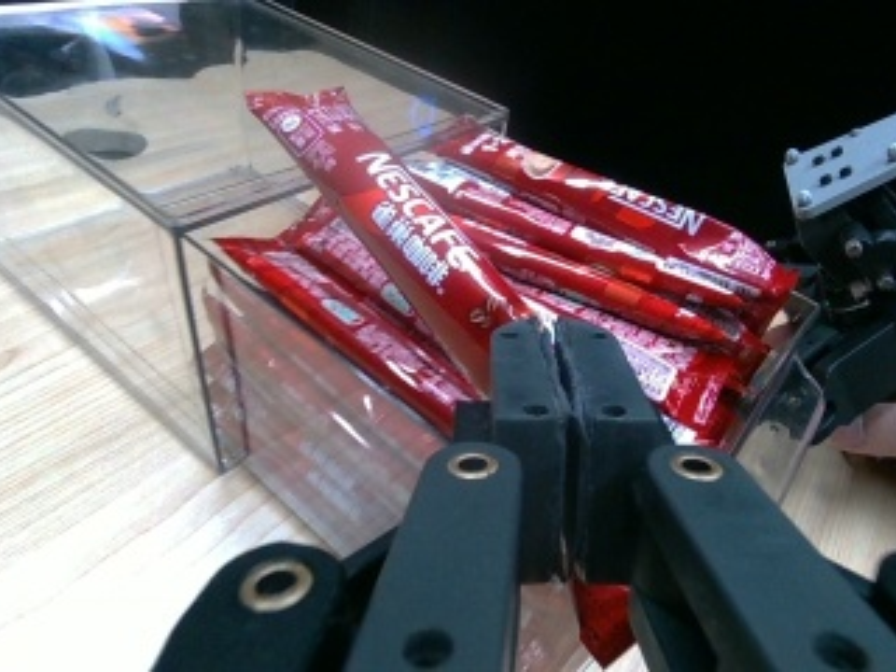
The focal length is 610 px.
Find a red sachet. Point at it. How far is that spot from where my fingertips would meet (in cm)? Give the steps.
Where the fingertips would meet: pixel (539, 376), depth ≈ 11.4 cm
Red sachet: pixel (460, 295), depth ≈ 13.3 cm
Ahead = object depth - fingertip depth = 13.3 - 11.4 = 1.9 cm
Right of the fingertips ≈ -1.5 cm
Down from the fingertips ≈ -1.6 cm
Distance = √(ahead² + right² + down²) = √(1.9² + (-1.5)² + (-1.6)²) = 2.9 cm
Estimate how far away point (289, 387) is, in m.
0.18
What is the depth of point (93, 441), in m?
0.23
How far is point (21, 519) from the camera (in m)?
0.20
